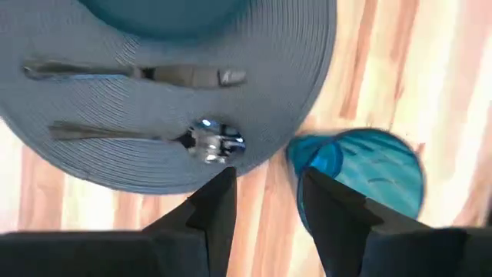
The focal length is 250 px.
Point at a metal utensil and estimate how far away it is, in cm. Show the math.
Pixel: (181, 75)
Edge pixels: (22, 67), (245, 79)
Apparent size = √((245 - 22)² + (79 - 67)²) = 223 px
Real size ≈ 22.9 cm
Depth = focal length · real size / apparent size = 250 · 22.9 / 223 = 25.7 cm
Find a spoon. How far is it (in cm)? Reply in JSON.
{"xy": [212, 141], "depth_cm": 27.2}
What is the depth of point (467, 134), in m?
0.29
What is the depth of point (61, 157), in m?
0.27
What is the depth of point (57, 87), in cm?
25.6
